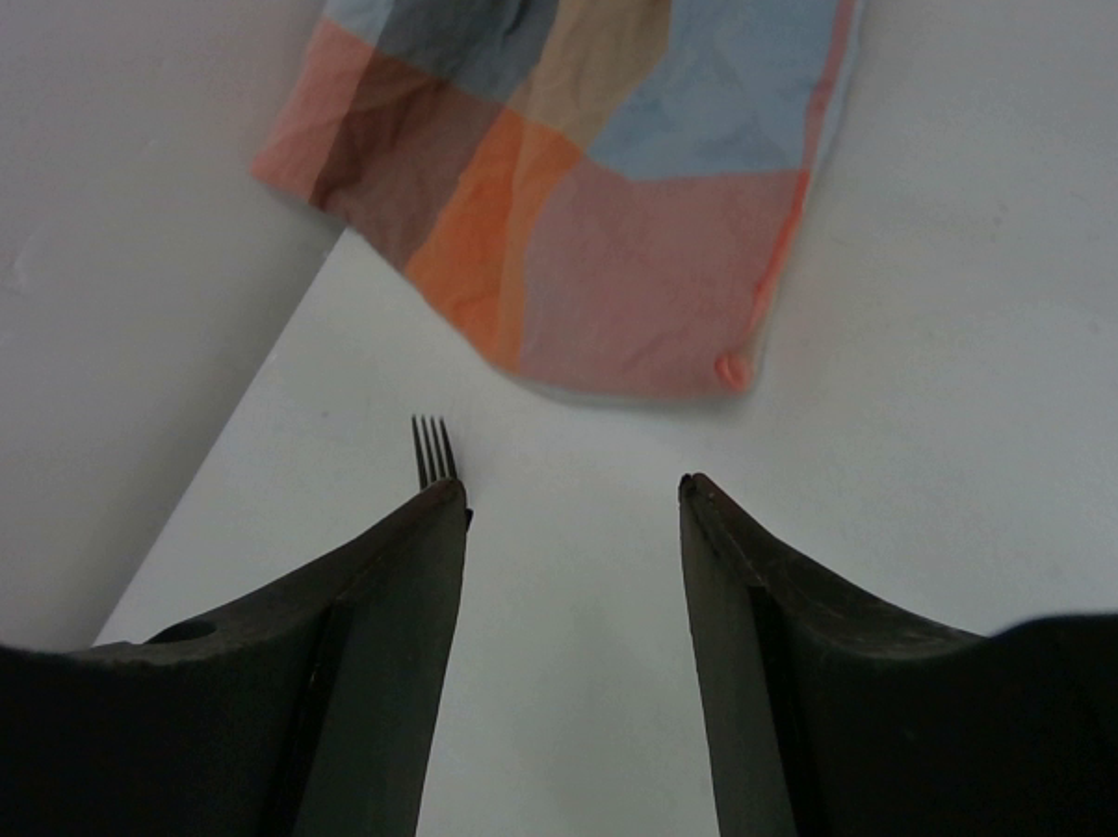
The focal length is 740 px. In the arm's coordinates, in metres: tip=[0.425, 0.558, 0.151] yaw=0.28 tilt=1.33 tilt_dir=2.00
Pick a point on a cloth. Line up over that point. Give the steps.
Cloth: at (576, 136)
Going straight down, the gripper lands at: (759, 573)
Error right in the image ≈ -0.046 m
Error up in the image ≈ 0.176 m
Image right, in the arm's axes = (cos(yaw), sin(yaw)) = (cos(0.28), sin(0.28)) = (0.961, 0.276)
Image up, in the arm's axes = (-sin(yaw), cos(yaw)) = (-0.276, 0.961)
Move = error right · image right + error up · image up = -0.046 · (0.961, 0.276) + 0.176 · (-0.276, 0.961) = (-0.093, 0.156) m
Goal = tip + move = (0.425, 0.558) + (-0.093, 0.156) = (0.332, 0.714) m
Length of the move = √((-0.093)² + 0.156²) = 0.182 m
Lined up already (within 0.02 m)? 0.182 ≥ 0.02, so no
